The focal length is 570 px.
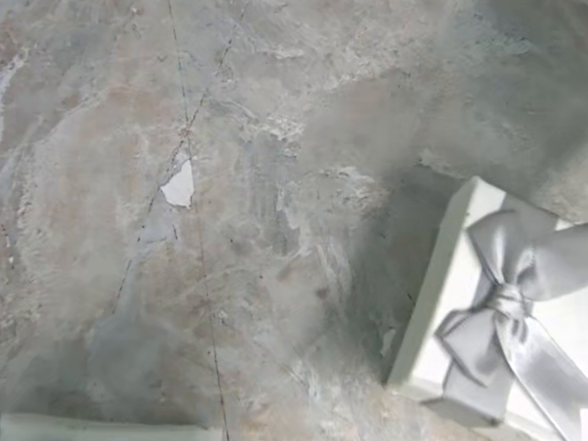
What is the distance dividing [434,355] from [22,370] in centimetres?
16.7

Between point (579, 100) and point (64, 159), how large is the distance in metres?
0.252

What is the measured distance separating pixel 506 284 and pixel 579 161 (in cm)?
10.5

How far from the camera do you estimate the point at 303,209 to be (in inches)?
10.32

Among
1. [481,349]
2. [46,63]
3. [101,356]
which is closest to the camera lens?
[481,349]

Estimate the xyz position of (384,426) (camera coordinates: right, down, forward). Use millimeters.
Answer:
(36, 75, 236)

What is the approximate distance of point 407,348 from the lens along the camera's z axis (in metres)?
0.210

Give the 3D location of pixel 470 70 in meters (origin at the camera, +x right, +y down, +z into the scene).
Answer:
(0.089, -0.071, 0.282)

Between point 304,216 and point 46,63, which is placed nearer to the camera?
point 304,216

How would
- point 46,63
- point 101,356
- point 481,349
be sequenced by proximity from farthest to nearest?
1. point 46,63
2. point 101,356
3. point 481,349

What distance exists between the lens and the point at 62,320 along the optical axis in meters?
0.248

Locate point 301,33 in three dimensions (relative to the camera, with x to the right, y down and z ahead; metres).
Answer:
(0.004, -0.092, 0.289)

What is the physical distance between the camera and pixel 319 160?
26.9cm

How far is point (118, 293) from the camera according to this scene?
25.1cm

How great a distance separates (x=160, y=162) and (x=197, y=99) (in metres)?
0.035

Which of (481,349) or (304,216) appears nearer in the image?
(481,349)

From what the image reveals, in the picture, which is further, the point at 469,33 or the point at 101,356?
the point at 469,33

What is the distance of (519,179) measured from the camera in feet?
0.871

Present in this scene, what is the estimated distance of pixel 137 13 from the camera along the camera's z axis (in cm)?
29.4

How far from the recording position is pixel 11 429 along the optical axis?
201 millimetres

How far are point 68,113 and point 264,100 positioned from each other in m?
0.097

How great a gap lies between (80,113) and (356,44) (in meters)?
0.143

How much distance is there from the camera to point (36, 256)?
256 millimetres
